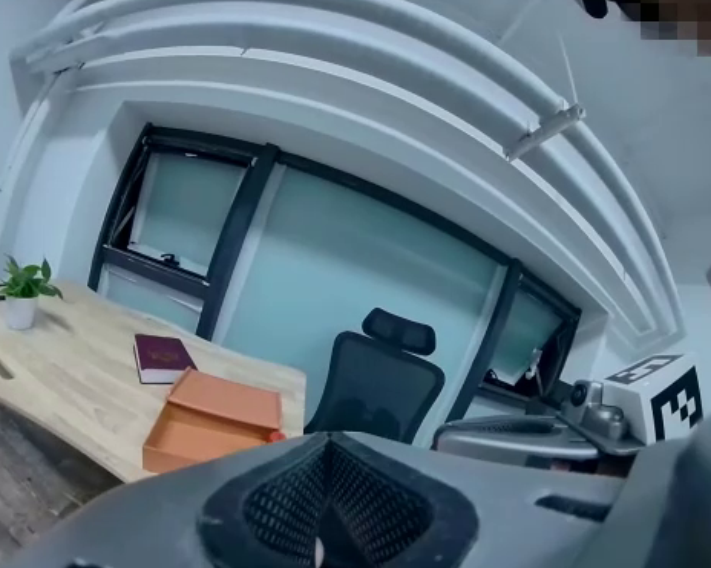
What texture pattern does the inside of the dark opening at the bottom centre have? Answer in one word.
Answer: Mesh
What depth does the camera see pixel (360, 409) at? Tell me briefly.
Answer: I'd say 35.9 inches.
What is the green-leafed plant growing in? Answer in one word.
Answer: Pot
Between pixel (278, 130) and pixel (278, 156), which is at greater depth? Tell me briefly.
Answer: Pixel (278, 156) is further.
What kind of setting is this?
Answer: It looks like an office with a desk in front of frosted windows.
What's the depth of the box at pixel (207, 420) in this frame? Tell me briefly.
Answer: Estimated at 14.0 inches.
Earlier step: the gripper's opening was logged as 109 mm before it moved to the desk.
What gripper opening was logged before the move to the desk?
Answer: 109 mm
